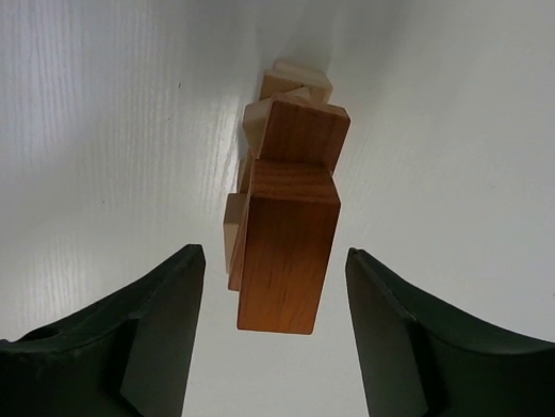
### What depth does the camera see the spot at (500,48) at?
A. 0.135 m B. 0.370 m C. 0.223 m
C

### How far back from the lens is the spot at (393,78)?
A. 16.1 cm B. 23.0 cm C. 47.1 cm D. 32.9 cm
B

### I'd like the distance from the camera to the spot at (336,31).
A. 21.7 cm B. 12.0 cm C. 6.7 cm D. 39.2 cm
A

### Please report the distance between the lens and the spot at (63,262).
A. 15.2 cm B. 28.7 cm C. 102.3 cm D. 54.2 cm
B

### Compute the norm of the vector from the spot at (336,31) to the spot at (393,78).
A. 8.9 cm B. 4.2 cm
B

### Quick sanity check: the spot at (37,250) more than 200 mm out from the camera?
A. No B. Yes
B

